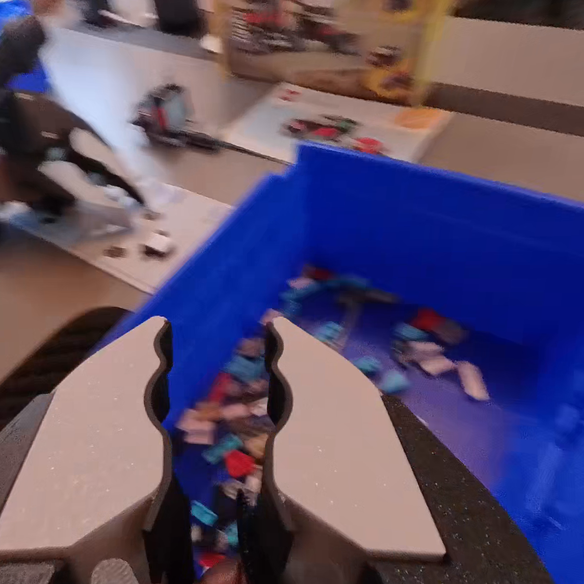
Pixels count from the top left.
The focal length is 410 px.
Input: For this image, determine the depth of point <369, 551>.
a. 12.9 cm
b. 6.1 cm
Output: b
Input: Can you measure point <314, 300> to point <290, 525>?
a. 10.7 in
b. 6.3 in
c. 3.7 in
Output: a
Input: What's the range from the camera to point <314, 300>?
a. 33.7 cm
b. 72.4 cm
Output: a
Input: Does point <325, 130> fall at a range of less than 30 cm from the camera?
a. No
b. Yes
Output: a
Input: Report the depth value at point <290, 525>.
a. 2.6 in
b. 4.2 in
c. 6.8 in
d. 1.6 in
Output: a
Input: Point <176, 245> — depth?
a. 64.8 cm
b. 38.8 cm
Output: b
